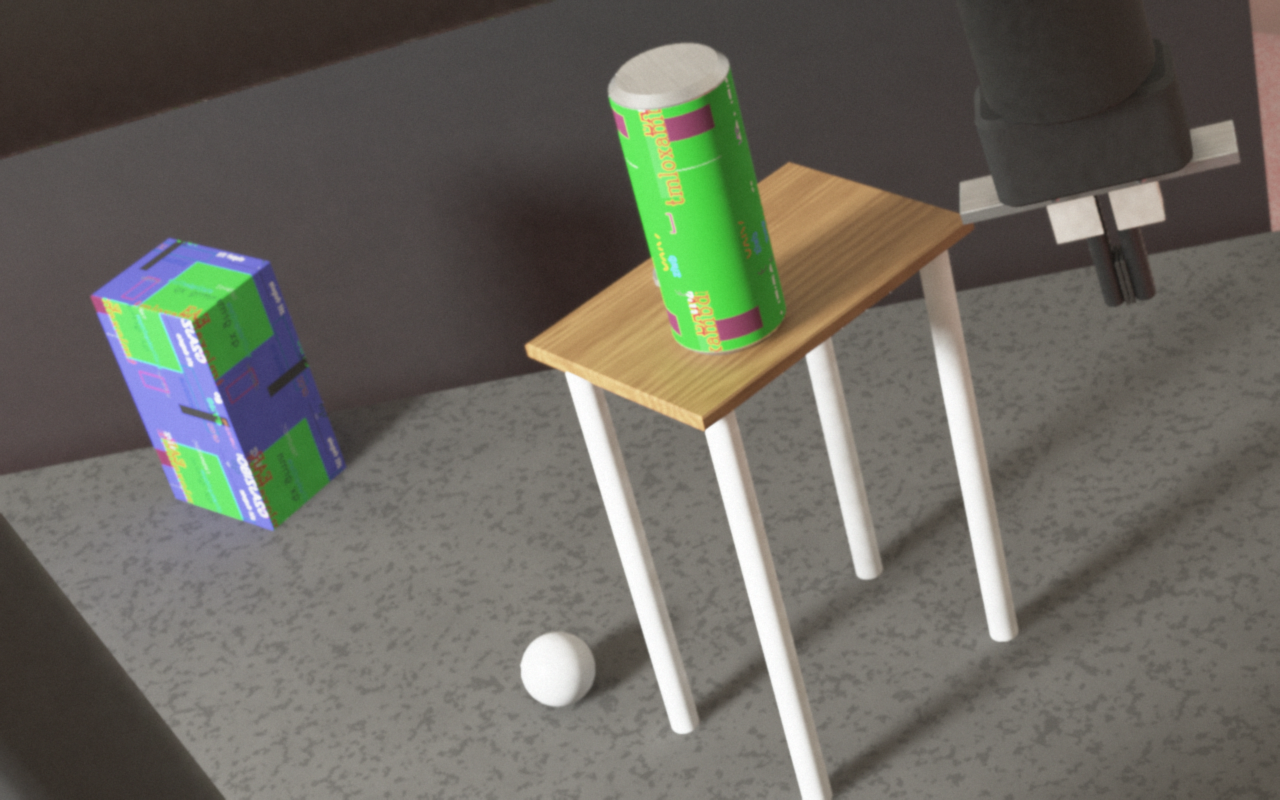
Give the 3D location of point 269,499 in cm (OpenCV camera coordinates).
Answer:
(-23.1, 6.2, 148.4)

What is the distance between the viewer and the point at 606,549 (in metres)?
1.40

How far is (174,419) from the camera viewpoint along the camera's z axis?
1.49 meters

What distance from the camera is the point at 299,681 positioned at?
4.468 ft

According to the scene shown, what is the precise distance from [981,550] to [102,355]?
0.85m

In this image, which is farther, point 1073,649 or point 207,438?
point 207,438

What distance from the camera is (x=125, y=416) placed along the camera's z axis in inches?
73.05

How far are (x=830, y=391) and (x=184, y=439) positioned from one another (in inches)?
18.07

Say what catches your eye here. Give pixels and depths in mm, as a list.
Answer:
- can (698,197): 1021 mm
- ball (558,669): 1266 mm

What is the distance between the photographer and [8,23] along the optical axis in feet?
2.13

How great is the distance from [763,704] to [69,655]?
571 millimetres

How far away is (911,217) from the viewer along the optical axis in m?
1.13

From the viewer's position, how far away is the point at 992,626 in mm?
1249

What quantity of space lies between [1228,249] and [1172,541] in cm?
29.0

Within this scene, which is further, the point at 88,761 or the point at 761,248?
the point at 761,248

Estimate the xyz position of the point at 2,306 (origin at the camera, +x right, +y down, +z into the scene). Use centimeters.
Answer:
(-48.2, -7.1, 179.9)

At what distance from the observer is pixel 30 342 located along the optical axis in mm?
1817

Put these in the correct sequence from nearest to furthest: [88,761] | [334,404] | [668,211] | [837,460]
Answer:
[88,761] < [668,211] < [837,460] < [334,404]
